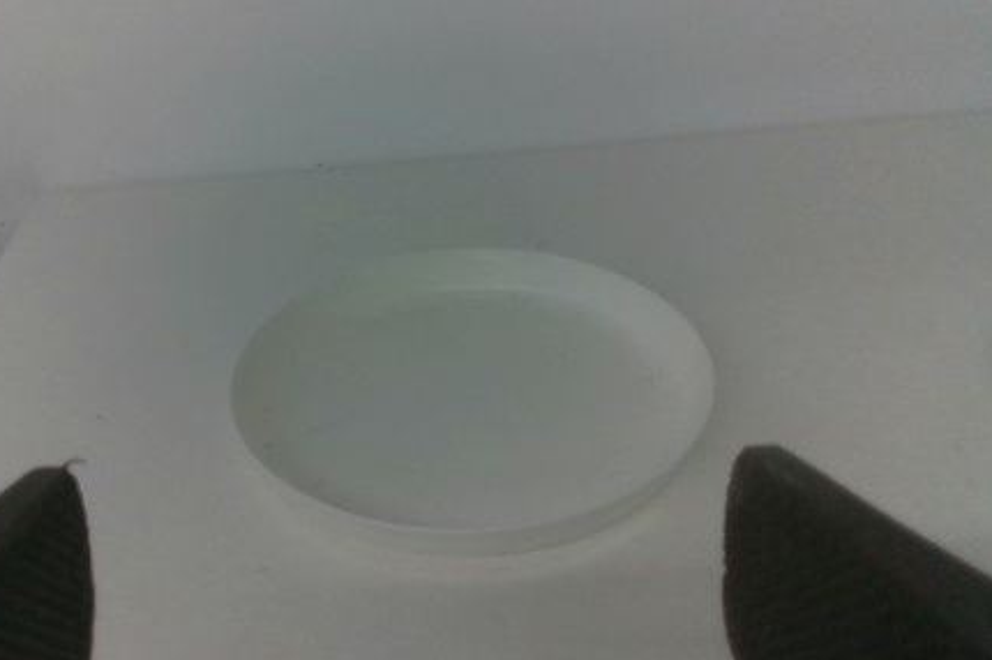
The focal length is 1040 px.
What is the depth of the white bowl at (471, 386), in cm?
39.9
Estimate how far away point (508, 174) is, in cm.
60.0
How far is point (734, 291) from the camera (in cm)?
46.8
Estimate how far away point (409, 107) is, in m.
0.62
